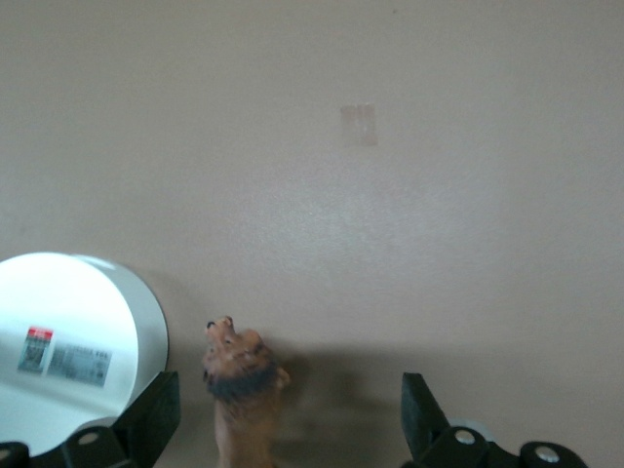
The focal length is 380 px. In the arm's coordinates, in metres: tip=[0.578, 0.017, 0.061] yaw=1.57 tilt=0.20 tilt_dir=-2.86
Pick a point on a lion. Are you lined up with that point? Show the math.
Lion: at (240, 391)
Where the gripper would land: (305, 351)
Gap right in the image ≈ -0.025 m
Gap up in the image ≈ -0.007 m
Image right, in the arm's axes = (cos(yaw), sin(yaw)) = (cos(1.57), sin(1.57)) = (0.001, 1.000)
Image up, in the arm's axes = (-sin(yaw), cos(yaw)) = (-1.000, 0.001)
Move = gap right · image right + gap up · image up = -0.025 · (0.001, 1.000) + (-0.007) · (-1.000, 0.001) = (0.007, -0.025) m
Target = tip + move = (0.578, 0.017) + (0.007, -0.025) = (0.585, -0.008) m
Distance to move = √(0.007² + (-0.025)²) = 0.026 m
Lined up (within 0.02 m)? 0.026 ≥ 0.02, so no
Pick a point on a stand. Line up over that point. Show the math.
Stand: at (69, 361)
Where the gripper would land: (305, 351)
Gap right in the image ≈ -0.131 m
Gap up in the image ≈ 0.000 m
Image right, in the arm's axes = (cos(yaw), sin(yaw)) = (cos(1.57), sin(1.57)) = (0.001, 1.000)
Image up, in the arm's axes = (-sin(yaw), cos(yaw)) = (-1.000, 0.001)
Move = gap right · image right + gap up · image up = -0.131 · (0.001, 1.000) + 0.000 · (-1.000, 0.001) = (0.000, -0.131) m
Target = tip + move = (0.578, 0.017) + (0.000, -0.131) = (0.578, -0.114) m
Distance to move = √(0.000² + (-0.131)²) = 0.131 m
Lined up to begin with (within 0.02 m)? 0.131 ≥ 0.02, so no
